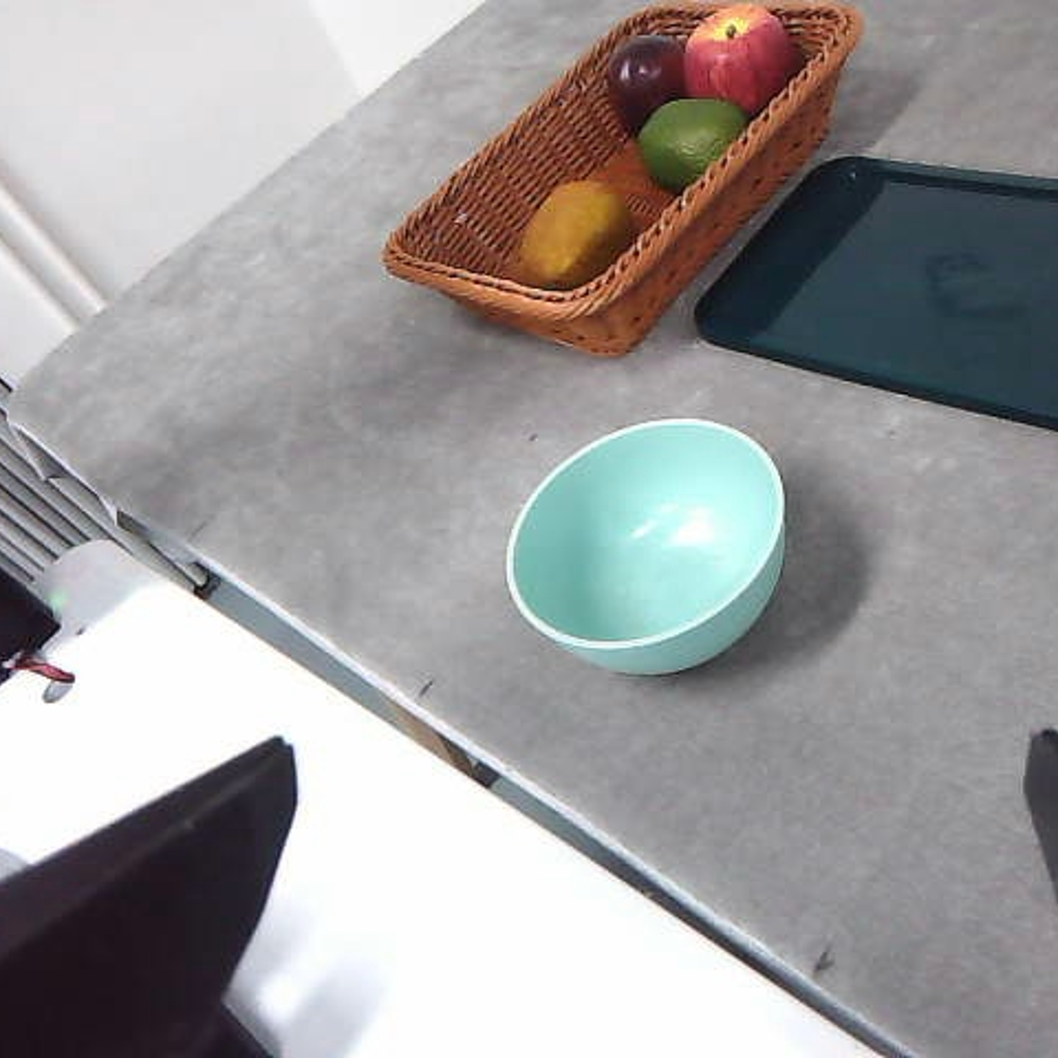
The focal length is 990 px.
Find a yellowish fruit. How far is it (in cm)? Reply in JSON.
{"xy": [578, 230], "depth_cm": 55.4}
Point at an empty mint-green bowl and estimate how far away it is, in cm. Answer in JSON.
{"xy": [646, 547], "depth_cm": 46.4}
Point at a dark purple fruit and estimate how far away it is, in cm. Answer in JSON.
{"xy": [646, 71], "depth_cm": 63.8}
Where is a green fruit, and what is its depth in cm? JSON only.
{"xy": [693, 139], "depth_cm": 58.6}
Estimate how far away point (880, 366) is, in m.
0.49
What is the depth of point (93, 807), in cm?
47.6
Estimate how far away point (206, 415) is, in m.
0.67
